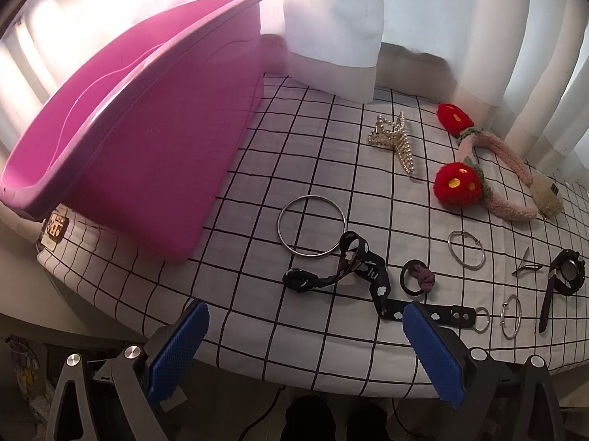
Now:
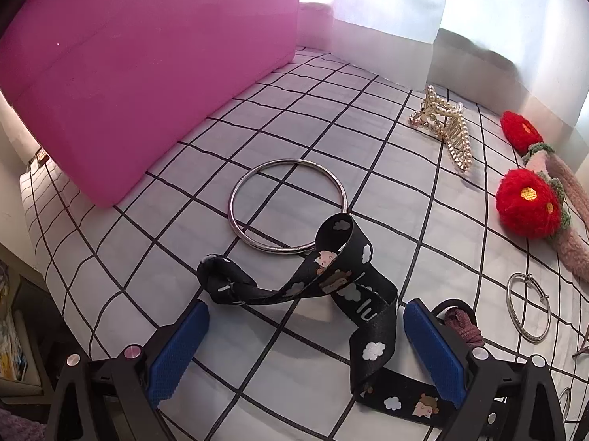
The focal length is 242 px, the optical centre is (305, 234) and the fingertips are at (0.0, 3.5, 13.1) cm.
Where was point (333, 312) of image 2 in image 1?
[356, 278]
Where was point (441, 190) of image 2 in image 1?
[397, 190]
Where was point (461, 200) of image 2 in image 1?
[410, 194]
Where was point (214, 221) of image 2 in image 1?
[274, 249]
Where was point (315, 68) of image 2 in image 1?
[285, 101]
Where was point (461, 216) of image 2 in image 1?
[412, 205]
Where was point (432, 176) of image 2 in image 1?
[390, 182]
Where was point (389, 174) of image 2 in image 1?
[363, 190]
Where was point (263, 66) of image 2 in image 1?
[248, 113]
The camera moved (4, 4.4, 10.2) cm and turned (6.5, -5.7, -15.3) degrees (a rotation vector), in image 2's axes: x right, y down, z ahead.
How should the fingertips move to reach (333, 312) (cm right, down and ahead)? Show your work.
Match in image 1: (356, 278)
Lens distortion: small
Corrected for the turn = (356, 278) rotated by (-6.5, 5.7, 15.3) degrees = (365, 324)
Parallax in x = 365 - 333 = 32 px
Pixels from centre = 365 - 305 = 60 px
Depth = (focal length · move right - pixels from centre · move ahead) / parallax = (242 · 4 - 60 · 10.2) / 32 = (968 - 612) / 32 = 356 / 32 = 11.1 cm
Right of the camera = (x - centre x) · depth / focal length = (333 - 305) · 11.1 / 242 = 1.3 cm
Down from the camera = (y - centre y) · depth / focal length = (312 - 234) · 11.1 / 242 = 3.6 cm
From the fingertips = (right, down, depth) - fingertips = (1.3, 3.6, 11.1) - (0.0, 3.5, 13.1) = (1.3, 0.1, -2.0) cm
Is that point where the fingertips would close? yes
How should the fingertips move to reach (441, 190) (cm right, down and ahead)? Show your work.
Match in image 1: (397, 190)
Lens distortion: too large to triangulate
Estimated depth ≈ 15.1 cm
Right of the camera ≈ 9.7 cm
Down from the camera ≈ -3.1 cm
From the fingertips = (right, down, depth) - fingertips = (9.7, -3.1, 15.1) - (0.0, 3.5, 13.1) = (9.7, -6.6, 2.0) cm
Is that point where the fingertips would close? no
